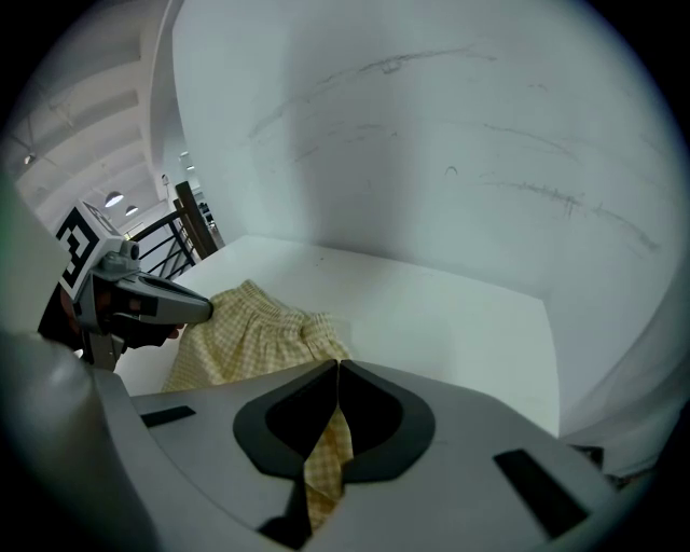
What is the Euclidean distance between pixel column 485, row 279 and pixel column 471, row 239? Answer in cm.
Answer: Just about 6.4 cm.
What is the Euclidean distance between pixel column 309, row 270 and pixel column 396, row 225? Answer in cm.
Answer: Just about 16.0 cm.
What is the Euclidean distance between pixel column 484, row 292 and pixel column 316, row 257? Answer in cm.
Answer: Just about 28.2 cm.
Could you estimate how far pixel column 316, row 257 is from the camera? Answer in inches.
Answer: 12.3 in from the camera.
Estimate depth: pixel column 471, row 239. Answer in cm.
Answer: 18.1 cm.
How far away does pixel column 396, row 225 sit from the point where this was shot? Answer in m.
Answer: The camera is 0.235 m from pixel column 396, row 225.
